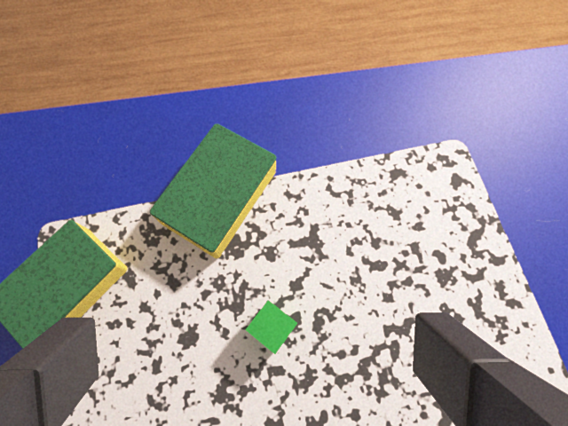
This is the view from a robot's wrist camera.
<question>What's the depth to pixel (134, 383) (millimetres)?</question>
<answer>295 mm</answer>
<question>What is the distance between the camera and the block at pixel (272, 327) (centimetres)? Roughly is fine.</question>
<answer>29 cm</answer>
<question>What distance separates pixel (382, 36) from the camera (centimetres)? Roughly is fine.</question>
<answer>130 cm</answer>
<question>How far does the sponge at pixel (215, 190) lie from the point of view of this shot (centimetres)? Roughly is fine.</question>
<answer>32 cm</answer>
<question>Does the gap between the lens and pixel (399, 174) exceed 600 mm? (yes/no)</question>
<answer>no</answer>
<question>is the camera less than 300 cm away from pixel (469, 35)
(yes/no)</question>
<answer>yes</answer>
